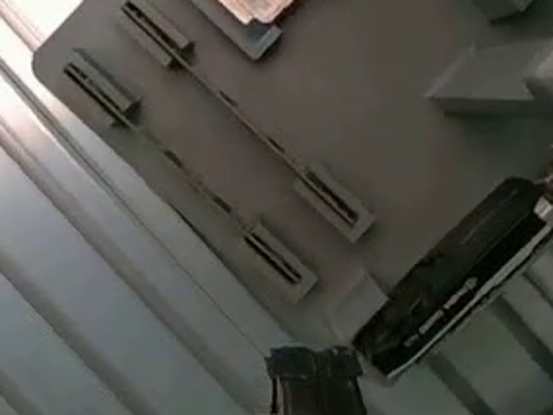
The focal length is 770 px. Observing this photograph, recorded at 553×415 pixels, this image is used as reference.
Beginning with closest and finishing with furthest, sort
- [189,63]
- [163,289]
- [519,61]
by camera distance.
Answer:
[519,61]
[189,63]
[163,289]

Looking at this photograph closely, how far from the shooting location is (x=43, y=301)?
1.181 ft

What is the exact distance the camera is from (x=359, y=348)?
31.5cm

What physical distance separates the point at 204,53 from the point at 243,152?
4.8 cm

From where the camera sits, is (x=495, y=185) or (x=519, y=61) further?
(x=495, y=185)

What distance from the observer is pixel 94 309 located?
0.361 meters

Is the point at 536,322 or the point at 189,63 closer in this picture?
the point at 189,63

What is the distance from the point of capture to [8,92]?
344 mm

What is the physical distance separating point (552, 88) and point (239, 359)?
20.9 centimetres

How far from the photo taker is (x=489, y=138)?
0.350 metres

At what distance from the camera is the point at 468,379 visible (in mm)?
376

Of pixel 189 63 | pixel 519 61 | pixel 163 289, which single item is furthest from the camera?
pixel 163 289

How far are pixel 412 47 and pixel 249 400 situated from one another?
18.1 centimetres

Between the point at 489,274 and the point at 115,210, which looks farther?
the point at 115,210

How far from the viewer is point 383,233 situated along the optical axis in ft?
1.160

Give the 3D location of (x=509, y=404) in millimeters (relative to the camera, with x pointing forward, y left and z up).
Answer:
(379, -111, -93)

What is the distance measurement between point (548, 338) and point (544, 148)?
93 mm

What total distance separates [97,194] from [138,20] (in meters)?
0.086

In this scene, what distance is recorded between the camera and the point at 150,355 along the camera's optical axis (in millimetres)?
366

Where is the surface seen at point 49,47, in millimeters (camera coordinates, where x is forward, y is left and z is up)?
(337, 102, 72)

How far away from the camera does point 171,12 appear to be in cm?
33.4

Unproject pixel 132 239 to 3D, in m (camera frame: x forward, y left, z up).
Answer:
(0.357, 0.067, -0.014)

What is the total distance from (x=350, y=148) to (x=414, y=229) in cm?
4.8
